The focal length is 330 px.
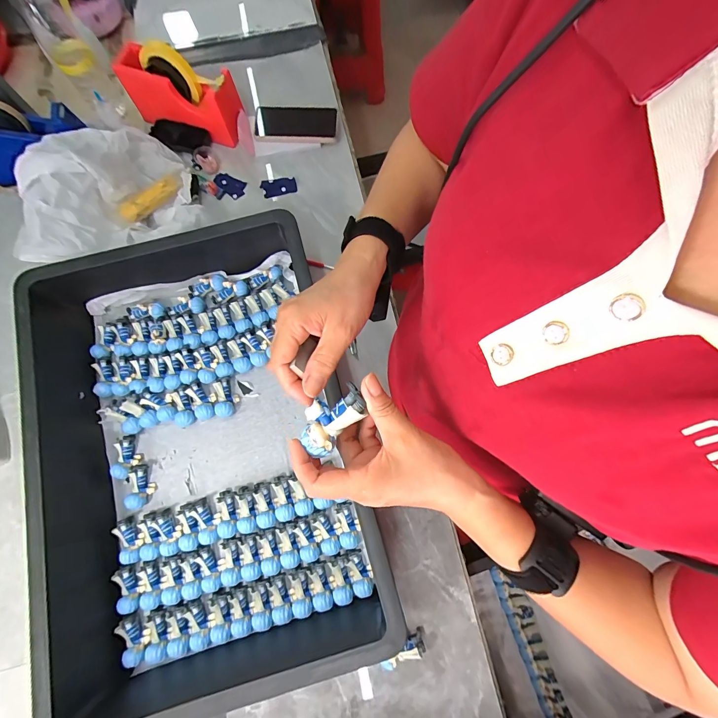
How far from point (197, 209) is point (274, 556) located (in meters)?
0.546

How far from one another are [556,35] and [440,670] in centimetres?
65.1

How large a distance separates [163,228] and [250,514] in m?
0.471

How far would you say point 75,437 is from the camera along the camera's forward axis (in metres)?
0.490

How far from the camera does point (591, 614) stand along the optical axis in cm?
23.0

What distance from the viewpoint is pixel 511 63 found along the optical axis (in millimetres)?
184

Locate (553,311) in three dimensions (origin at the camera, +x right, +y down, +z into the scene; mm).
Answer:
(100, -24, 172)

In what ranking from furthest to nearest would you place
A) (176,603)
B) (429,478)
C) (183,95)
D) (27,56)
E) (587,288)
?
(27,56), (183,95), (176,603), (429,478), (587,288)

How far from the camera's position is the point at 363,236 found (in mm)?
294

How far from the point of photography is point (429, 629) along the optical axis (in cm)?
46.4

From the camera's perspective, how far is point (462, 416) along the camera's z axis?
0.251m

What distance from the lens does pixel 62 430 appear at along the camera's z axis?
479mm

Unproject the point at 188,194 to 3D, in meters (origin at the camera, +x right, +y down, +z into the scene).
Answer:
(-0.288, -0.278, 0.562)

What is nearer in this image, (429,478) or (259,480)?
(429,478)

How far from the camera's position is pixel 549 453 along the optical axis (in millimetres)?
181

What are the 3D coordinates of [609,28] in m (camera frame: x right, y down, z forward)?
(0.103, -0.136, 0.138)

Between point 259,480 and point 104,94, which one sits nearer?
point 259,480

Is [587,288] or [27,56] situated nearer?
[587,288]

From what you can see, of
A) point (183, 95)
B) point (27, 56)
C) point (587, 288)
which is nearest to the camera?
point (587, 288)

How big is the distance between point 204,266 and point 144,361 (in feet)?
0.588

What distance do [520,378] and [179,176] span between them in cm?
62.7

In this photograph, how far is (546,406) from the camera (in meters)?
0.175

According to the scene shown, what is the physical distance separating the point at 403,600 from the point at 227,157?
2.503 ft
